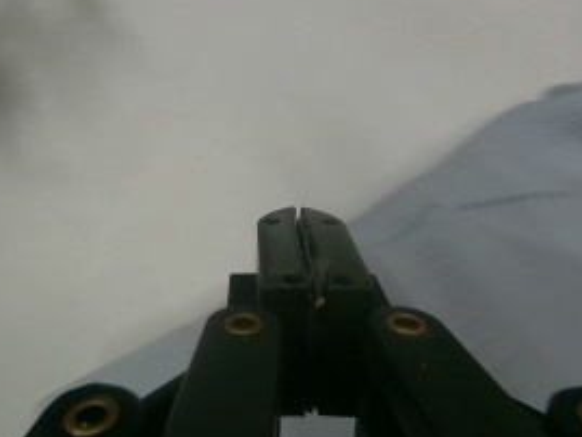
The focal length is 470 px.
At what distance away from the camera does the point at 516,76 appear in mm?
265

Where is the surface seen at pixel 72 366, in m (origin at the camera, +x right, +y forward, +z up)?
(-0.096, 0.197, -0.065)

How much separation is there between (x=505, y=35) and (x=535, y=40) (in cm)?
1.6

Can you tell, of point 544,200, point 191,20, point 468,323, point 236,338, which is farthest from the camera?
point 191,20

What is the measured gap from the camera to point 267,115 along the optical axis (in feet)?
0.853

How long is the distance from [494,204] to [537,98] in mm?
77

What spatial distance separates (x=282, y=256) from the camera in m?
0.089

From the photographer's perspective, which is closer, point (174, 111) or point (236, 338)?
point (236, 338)

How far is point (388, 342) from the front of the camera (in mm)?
69

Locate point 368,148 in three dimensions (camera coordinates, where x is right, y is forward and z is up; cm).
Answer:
(3.9, 24.6, 3.6)

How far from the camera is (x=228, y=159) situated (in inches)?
9.73

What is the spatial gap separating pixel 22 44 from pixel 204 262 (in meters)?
0.211

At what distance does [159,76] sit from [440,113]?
16.2 centimetres

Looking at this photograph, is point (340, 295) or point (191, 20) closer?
point (340, 295)

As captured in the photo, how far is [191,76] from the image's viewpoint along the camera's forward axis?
0.911 ft

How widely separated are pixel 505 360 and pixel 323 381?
130mm

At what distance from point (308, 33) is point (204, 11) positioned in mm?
72

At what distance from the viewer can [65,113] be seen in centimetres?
26.9

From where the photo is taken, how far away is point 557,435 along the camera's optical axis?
5.9cm

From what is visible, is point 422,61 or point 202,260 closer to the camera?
point 202,260

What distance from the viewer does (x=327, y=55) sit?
0.281 metres

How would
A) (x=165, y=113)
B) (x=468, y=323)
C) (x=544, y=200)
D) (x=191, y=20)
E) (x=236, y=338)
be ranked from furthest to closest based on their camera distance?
(x=191, y=20), (x=165, y=113), (x=544, y=200), (x=468, y=323), (x=236, y=338)

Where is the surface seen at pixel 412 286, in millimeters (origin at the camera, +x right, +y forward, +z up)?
(50, 203, -29)
